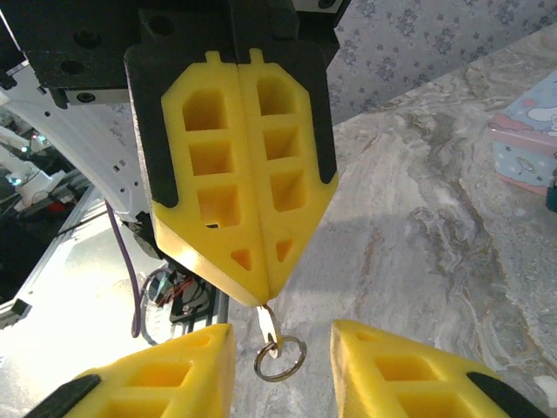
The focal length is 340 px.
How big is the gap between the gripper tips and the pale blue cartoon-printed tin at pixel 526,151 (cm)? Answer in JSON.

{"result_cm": 36.4}

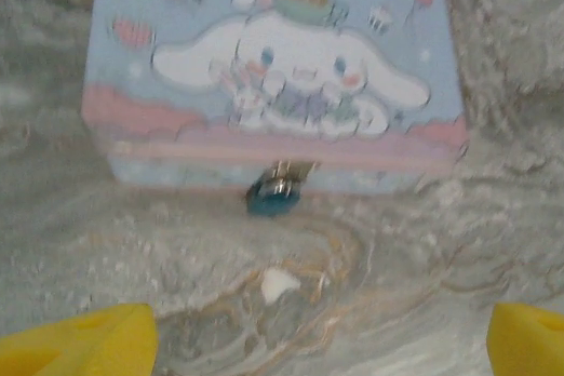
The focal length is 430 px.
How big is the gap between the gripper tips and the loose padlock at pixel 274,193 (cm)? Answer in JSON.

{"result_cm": 12.6}

